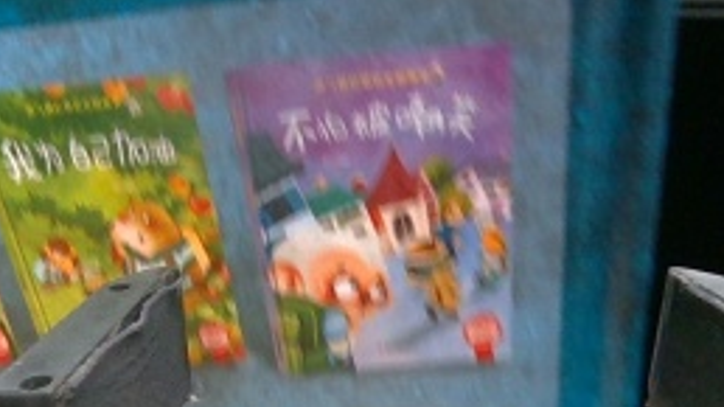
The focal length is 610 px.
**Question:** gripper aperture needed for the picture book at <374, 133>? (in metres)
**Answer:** ~0.040 metres.

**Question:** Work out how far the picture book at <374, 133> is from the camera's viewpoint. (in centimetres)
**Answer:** ~9.1 centimetres.

